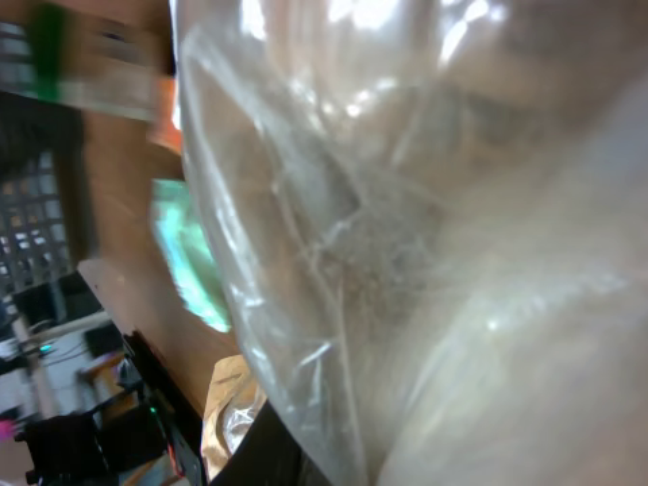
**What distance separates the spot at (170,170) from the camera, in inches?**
About 16.5 inches from the camera.

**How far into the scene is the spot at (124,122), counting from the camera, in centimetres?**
48.7 centimetres.

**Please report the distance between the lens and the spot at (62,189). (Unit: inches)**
Depth: 24.2 inches.

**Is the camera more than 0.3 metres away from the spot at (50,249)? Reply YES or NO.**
YES

